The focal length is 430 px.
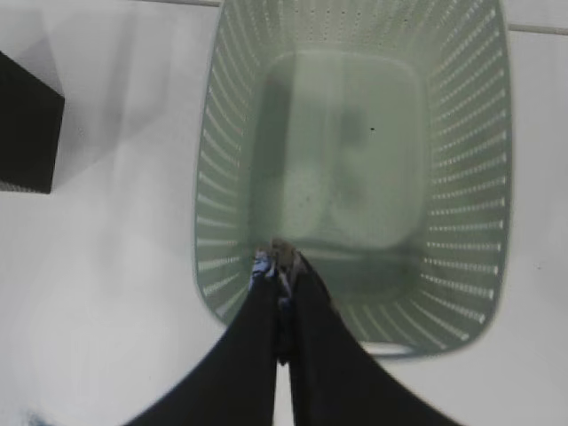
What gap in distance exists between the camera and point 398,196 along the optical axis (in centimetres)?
30.1

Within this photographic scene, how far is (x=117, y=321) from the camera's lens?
11.52 inches

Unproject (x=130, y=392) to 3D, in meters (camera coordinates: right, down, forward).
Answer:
(-0.100, 0.128, 0.285)

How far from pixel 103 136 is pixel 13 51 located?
9.7 cm

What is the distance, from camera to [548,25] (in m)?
0.319

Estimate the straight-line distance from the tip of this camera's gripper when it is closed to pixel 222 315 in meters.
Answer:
0.098

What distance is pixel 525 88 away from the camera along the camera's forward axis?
1.026ft

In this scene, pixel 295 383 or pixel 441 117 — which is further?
pixel 441 117

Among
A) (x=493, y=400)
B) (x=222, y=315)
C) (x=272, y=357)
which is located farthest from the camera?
(x=493, y=400)

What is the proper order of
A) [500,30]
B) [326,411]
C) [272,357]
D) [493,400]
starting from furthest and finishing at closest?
[493,400], [500,30], [272,357], [326,411]

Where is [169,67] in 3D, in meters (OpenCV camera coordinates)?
(-0.085, -0.095, 0.321)

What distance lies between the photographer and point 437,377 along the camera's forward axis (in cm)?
28.4

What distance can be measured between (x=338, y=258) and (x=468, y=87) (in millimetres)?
134

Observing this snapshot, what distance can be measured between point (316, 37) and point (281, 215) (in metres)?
0.129

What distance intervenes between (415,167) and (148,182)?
7.37 inches

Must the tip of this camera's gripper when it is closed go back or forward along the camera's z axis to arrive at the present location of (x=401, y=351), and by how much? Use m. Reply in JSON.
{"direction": "forward", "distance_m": 0.087}

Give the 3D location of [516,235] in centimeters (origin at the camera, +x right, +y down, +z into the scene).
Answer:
(15.7, 2.7, 29.8)

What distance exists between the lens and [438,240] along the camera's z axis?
0.908ft

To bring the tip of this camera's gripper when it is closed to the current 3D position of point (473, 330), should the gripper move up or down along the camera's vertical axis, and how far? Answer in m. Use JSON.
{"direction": "down", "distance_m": 0.037}

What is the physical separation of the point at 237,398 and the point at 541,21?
356mm

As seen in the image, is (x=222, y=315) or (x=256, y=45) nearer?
(x=222, y=315)

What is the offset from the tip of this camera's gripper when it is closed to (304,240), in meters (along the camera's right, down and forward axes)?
(0.014, 0.005, 0.176)

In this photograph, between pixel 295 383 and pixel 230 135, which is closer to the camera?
pixel 295 383

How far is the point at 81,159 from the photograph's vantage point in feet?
1.020

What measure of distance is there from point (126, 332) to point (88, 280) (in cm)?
4.4

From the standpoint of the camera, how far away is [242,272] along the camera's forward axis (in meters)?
0.283

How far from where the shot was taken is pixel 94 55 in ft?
1.060
